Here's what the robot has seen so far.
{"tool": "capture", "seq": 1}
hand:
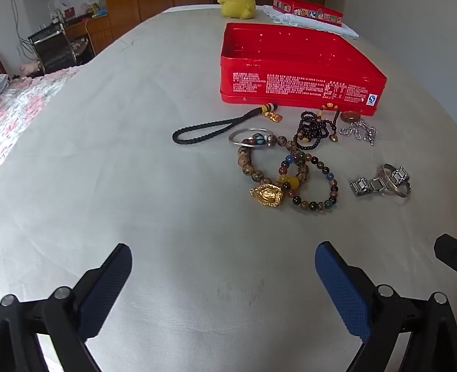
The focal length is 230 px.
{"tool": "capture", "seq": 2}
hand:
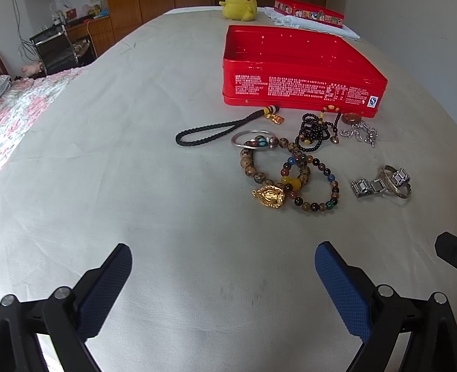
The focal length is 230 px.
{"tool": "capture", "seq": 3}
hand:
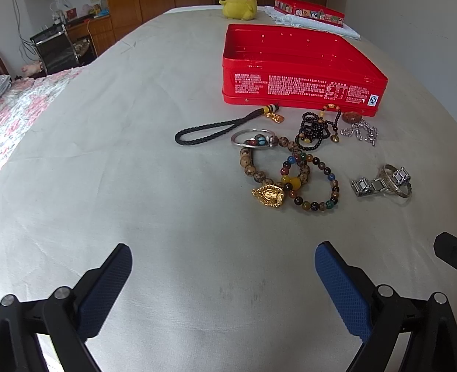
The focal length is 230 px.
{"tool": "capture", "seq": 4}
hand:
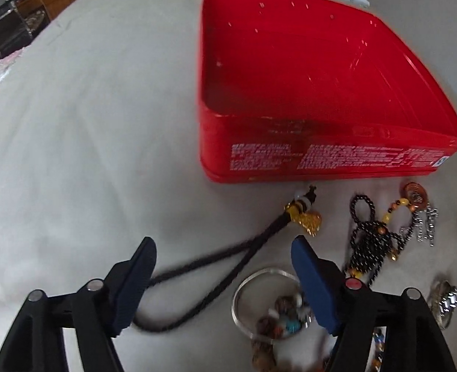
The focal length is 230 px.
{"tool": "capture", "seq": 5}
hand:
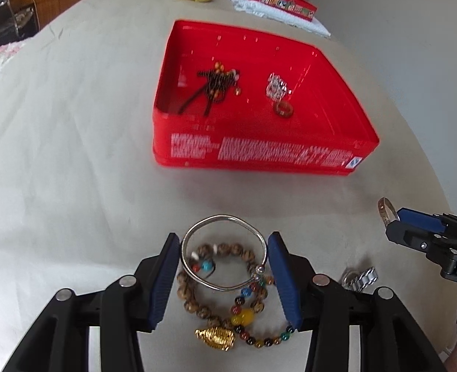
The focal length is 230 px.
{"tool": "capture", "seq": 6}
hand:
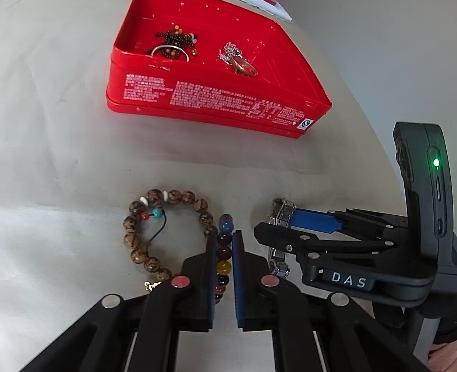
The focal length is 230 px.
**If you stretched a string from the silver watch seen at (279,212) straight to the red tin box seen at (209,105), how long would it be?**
123 mm

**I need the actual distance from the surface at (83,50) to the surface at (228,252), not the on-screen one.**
280 mm

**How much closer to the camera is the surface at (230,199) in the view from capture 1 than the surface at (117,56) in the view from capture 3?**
264 mm

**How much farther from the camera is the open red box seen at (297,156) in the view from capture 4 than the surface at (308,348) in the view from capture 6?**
83 mm

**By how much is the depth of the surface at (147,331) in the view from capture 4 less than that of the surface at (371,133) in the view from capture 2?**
158 mm

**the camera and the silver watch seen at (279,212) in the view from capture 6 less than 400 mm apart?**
yes

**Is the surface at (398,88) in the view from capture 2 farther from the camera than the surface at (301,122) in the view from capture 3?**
yes

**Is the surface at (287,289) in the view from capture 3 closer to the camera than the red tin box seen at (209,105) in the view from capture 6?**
yes

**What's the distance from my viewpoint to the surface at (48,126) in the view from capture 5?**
202 mm

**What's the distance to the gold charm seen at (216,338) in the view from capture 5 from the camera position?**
144 mm

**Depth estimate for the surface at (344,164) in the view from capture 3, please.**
232 mm

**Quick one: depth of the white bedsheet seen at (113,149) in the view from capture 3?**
246 mm

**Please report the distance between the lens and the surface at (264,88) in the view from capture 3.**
280 mm

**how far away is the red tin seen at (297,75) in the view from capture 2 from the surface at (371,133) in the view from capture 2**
132 mm

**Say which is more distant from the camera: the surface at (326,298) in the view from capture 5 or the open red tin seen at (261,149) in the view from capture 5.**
the open red tin seen at (261,149) in the view from capture 5

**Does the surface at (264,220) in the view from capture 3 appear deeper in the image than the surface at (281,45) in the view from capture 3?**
no

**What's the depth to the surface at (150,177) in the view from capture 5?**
206 mm

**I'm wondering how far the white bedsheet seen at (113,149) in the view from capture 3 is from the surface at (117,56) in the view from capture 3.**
394 mm

